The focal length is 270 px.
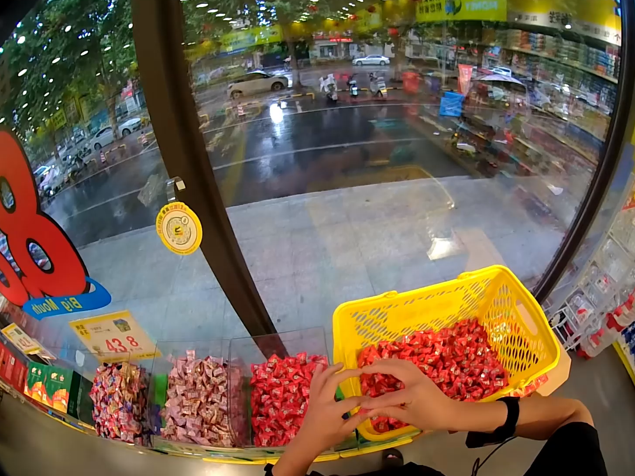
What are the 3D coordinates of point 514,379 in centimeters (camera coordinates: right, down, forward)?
(51.0, 37.5, 48.8)

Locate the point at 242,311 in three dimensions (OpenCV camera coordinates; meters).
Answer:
(-0.202, 0.192, 0.674)

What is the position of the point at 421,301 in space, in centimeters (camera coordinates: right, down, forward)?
(24.8, 15.3, 59.5)

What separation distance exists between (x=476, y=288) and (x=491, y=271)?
6.2 cm

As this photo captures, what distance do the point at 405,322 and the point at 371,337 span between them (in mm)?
97

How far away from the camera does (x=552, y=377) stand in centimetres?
55.8

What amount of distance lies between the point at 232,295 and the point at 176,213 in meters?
0.305

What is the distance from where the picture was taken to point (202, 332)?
6.497 feet

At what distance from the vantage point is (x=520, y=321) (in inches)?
19.93

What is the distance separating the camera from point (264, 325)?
745 mm

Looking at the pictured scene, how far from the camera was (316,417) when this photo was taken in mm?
331

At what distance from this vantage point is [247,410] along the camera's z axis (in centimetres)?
62.0

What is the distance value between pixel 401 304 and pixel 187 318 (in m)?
2.071

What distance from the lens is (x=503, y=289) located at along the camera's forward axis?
569 mm

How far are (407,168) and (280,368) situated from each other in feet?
3.012

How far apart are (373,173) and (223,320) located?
1702 mm

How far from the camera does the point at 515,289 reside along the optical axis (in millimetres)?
524

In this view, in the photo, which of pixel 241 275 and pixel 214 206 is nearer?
pixel 214 206

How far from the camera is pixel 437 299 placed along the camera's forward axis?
597mm
